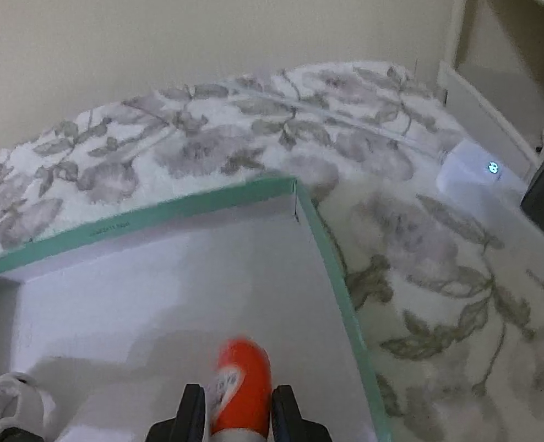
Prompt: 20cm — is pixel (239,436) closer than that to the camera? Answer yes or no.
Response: yes

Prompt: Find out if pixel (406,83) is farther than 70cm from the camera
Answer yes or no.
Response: no

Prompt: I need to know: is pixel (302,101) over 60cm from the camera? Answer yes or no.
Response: no

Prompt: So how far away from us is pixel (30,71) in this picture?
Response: 29.0cm

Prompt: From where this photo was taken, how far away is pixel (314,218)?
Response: 18.3cm

